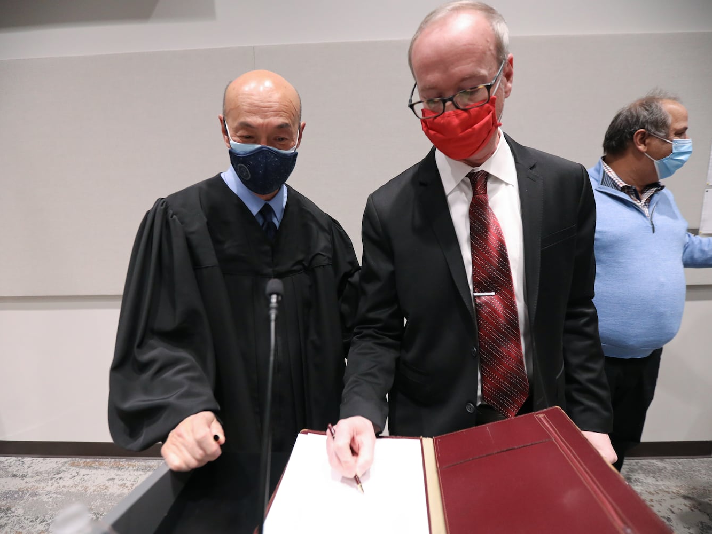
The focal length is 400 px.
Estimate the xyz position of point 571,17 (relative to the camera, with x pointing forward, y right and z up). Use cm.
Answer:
(212, 115, 133)

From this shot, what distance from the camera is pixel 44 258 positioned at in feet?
8.27

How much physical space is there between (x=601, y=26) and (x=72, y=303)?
11.5 feet

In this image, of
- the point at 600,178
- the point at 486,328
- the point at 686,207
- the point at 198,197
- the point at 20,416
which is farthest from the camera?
the point at 20,416

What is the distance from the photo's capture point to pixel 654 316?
5.71 feet

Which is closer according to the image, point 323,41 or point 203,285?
point 203,285

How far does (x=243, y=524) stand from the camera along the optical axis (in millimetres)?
641

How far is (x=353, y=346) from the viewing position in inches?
44.5

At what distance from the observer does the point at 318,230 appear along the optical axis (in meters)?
1.32

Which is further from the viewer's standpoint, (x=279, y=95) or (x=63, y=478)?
(x=63, y=478)

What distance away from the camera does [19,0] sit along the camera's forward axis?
226cm

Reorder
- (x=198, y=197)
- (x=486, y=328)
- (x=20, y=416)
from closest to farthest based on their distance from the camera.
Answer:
(x=486, y=328) < (x=198, y=197) < (x=20, y=416)

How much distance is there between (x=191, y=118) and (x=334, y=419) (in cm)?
185

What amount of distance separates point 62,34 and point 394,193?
2359 millimetres

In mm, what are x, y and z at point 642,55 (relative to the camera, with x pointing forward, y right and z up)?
(2097, 1513, 1115)

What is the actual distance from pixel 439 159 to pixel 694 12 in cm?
216

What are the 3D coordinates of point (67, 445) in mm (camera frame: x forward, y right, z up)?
(2828, -1984, -1225)

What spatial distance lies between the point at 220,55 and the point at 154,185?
32.2 inches

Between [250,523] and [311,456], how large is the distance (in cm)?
14

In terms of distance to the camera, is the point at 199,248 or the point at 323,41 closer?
the point at 199,248

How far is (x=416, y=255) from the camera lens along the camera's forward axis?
3.44ft

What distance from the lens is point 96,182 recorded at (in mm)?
2397

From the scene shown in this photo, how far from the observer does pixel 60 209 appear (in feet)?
8.04
